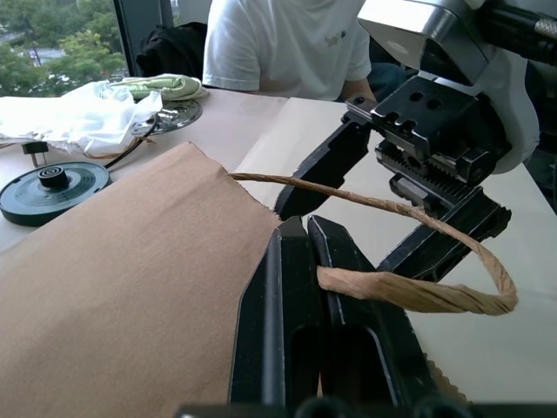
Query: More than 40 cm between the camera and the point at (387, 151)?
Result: nope
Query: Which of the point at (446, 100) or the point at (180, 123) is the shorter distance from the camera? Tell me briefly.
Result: The point at (446, 100), it seems.
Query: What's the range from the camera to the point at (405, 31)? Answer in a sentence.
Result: It's 12.2 cm away.
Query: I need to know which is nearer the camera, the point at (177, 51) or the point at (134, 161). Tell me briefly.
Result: The point at (134, 161).
